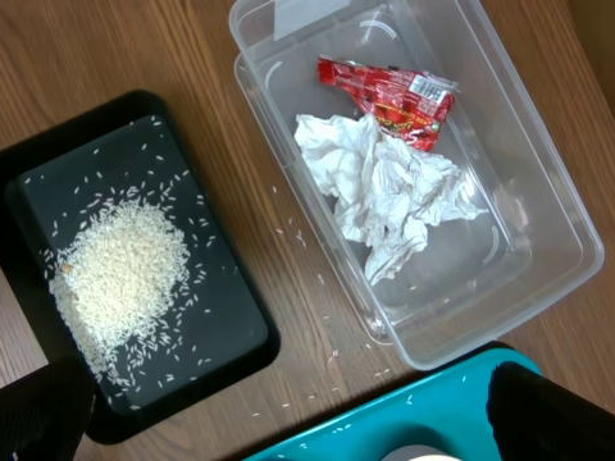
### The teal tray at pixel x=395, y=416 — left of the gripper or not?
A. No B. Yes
A

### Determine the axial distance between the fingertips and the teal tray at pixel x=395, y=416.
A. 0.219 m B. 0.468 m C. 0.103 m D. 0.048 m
A

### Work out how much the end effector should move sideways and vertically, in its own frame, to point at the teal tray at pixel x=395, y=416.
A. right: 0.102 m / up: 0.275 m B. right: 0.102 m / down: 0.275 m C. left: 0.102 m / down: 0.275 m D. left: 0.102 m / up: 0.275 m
B

